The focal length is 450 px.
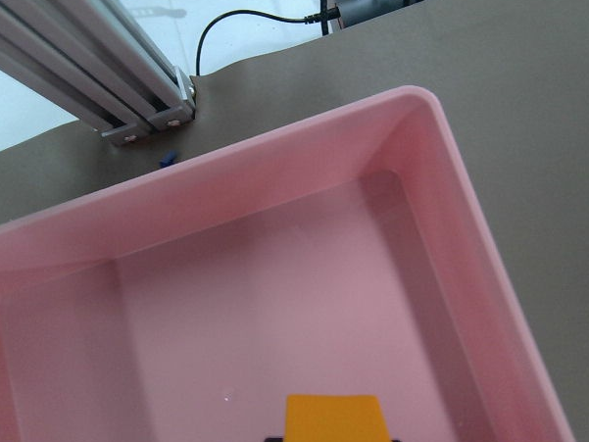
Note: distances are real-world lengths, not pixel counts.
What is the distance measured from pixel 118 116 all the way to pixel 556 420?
0.942 feet

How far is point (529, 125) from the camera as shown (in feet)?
0.974

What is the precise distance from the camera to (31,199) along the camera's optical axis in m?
0.338

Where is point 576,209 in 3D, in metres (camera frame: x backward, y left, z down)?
(-0.285, -0.178, -0.007)

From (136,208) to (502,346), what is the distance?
0.197 metres

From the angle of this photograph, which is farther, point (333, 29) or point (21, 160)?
point (333, 29)

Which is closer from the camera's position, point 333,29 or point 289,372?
point 289,372

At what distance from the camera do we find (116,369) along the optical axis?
308 mm

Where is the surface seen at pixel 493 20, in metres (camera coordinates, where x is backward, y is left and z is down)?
(-0.311, -0.137, -0.139)

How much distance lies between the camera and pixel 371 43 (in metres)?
0.320

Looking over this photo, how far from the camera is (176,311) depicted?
0.309 meters

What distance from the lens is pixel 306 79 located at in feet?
1.058

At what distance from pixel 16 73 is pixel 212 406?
0.731 ft

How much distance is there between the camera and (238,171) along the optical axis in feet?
0.777

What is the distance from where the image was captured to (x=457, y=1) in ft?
1.037

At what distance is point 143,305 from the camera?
313mm

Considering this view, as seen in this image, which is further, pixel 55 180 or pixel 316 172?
pixel 55 180

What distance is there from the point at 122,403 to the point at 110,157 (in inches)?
6.78

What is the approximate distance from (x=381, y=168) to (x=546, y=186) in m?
0.105

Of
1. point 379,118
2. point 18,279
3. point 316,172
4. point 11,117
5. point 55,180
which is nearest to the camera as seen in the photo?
point 379,118

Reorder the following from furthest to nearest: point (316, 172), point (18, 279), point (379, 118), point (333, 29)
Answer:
1. point (333, 29)
2. point (18, 279)
3. point (316, 172)
4. point (379, 118)

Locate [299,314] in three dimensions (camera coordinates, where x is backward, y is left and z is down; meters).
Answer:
(-0.297, -0.003, 0.061)

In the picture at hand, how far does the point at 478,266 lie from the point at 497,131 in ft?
0.427
